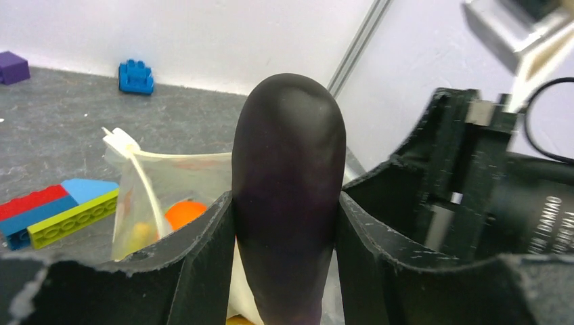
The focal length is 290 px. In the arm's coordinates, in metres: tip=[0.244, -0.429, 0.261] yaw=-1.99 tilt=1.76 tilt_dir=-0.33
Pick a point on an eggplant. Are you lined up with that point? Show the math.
Eggplant: pixel (288, 135)
Going straight down, the gripper lands at: (287, 199)
Offset right in the image: about -0.019 m
Offset up in the image: about -0.016 m (as if seen from straight overhead; perspective puts the point's pixel above the landing spot)
Image right, in the arm's axes = (cos(yaw), sin(yaw)) = (cos(-1.99), sin(-1.99)) = (-0.407, -0.913)
Image up, in the arm's axes = (-sin(yaw), cos(yaw)) = (0.913, -0.407)
Move = offset right * image right + offset up * image up = -0.019 * (-0.407, -0.913) + (-0.016) * (0.913, -0.407) = (-0.007, 0.024) m
Target = tip + move = (0.244, -0.429) + (-0.007, 0.024) = (0.237, -0.405) m
Distance to move = sqrt((-0.007)^2 + 0.024^2) = 0.025 m
Lined up (within 0.02 m)? 0.025 >= 0.02, so no
